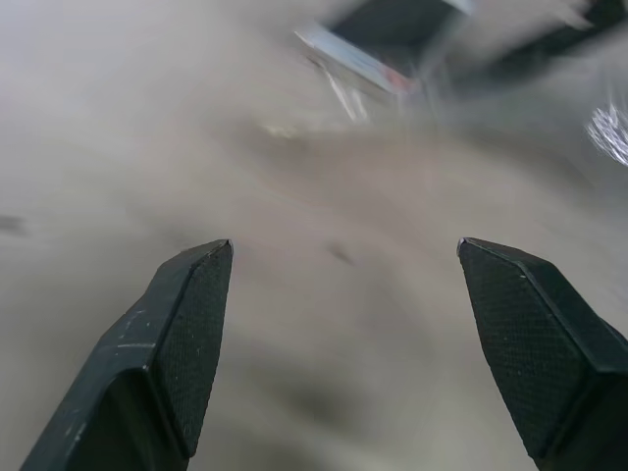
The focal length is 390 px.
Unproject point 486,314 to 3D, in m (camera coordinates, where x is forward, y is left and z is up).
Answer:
(0.086, -0.038, -0.017)

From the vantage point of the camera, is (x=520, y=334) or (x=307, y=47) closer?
(x=520, y=334)

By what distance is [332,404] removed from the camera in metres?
0.089

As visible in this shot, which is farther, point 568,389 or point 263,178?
point 263,178

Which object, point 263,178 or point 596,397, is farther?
point 263,178

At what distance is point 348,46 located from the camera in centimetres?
19.0

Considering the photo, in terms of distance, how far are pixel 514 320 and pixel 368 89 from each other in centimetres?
13.3

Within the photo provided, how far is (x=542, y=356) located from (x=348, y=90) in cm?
14.1

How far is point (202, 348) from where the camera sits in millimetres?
76

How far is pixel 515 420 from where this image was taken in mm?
73

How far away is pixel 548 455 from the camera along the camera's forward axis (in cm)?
6.5

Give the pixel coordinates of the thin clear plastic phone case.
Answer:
(364, 64)

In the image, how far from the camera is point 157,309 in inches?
2.56

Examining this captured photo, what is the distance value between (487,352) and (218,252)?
64mm

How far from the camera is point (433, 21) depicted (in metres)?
0.213

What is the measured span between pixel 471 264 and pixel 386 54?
5.52 inches

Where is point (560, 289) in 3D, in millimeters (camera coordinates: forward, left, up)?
(67, -43, -9)

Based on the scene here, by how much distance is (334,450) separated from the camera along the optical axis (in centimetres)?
8.6
